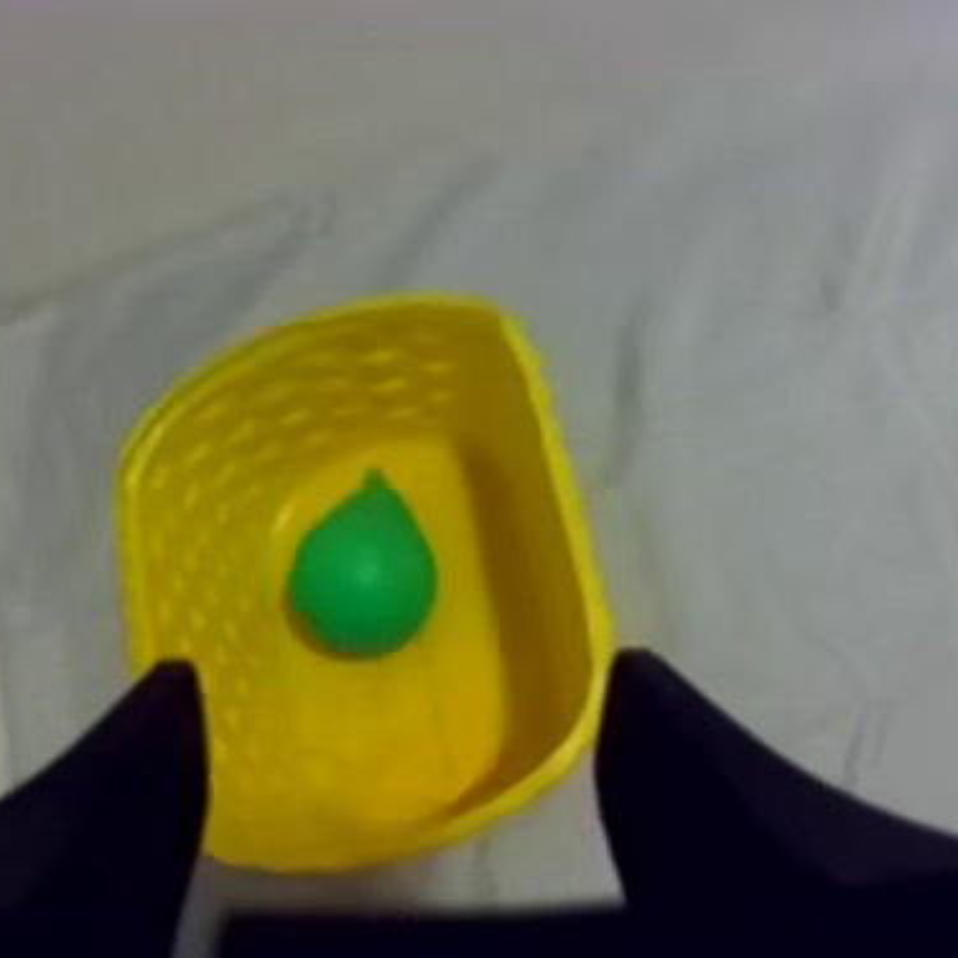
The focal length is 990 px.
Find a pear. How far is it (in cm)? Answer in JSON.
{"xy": [363, 574], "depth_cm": 41.3}
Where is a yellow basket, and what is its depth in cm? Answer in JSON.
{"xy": [189, 523], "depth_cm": 48.0}
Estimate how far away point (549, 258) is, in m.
0.552
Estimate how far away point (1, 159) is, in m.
0.558
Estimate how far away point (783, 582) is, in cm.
44.3
